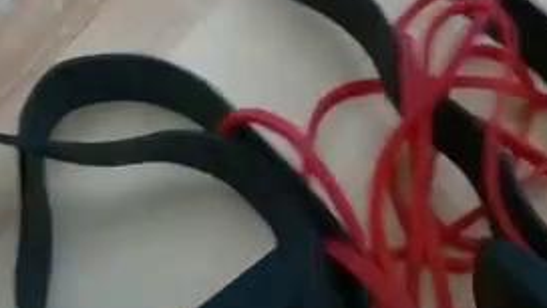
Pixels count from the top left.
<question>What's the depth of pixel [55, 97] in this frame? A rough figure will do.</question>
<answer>0.15 meters</answer>
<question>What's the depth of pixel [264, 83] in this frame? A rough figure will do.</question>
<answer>0.16 meters</answer>
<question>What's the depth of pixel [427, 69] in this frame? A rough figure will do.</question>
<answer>0.15 meters</answer>
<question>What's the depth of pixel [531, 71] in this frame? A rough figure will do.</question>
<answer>0.16 meters</answer>
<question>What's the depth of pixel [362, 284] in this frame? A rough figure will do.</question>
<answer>0.12 meters</answer>
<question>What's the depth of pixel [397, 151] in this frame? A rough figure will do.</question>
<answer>0.14 meters</answer>
